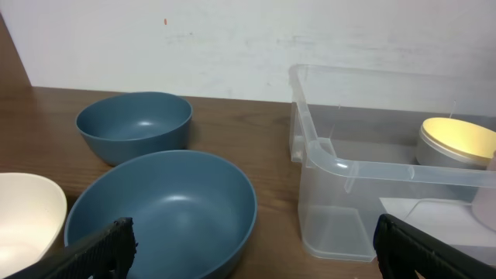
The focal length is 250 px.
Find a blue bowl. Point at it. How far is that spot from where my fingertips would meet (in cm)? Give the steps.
Where the fingertips would meet: pixel (247, 229), depth ≈ 9.5 cm
Blue bowl: pixel (133, 125), depth ≈ 46.1 cm
Forward = object depth - fingertip depth = 46.1 - 9.5 = 36.6 cm
Right of the fingertips ≈ -21.3 cm
Down from the fingertips ≈ -6.1 cm
Total distance = √(forward² + right² + down²) = √(36.6² + (-21.3)² + (-6.1)²) = 42.8 cm
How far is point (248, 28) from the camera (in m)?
0.526
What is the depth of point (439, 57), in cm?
54.3
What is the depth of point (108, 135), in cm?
42.3
